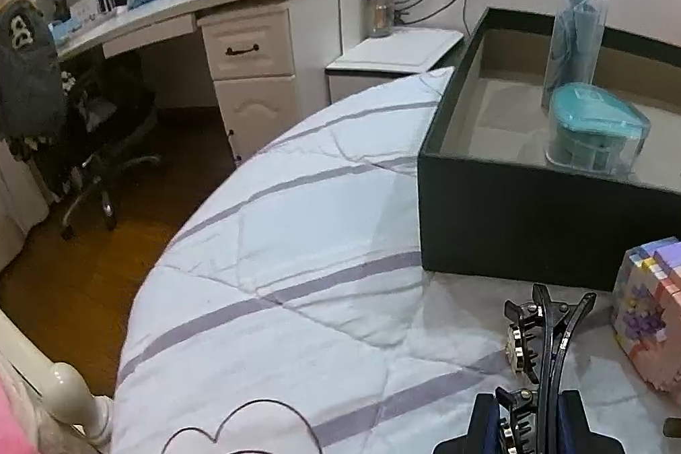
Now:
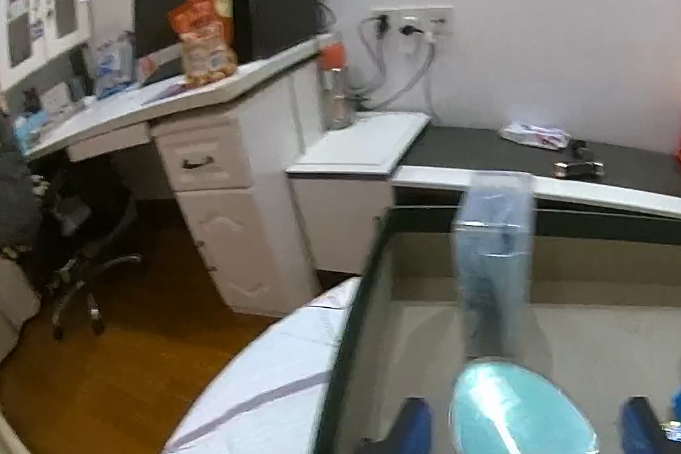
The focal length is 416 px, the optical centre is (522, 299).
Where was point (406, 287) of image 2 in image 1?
[488, 72]
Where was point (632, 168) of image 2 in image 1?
hidden
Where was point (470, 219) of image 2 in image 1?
out of view
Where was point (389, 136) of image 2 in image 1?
[426, 45]
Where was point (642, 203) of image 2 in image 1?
hidden
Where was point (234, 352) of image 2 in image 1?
hidden
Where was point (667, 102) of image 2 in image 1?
out of view
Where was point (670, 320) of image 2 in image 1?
out of view
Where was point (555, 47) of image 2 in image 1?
out of view
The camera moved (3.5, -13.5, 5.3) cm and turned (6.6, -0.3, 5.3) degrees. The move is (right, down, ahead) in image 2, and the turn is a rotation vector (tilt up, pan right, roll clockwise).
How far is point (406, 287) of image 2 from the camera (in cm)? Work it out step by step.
In image 1: (488, 72)
Lens distortion: too large to triangulate
Depth by eye: about 25.9 cm
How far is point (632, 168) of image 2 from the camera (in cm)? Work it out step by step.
In image 1: hidden, so can't triangulate
Depth by eye: about 109.8 cm
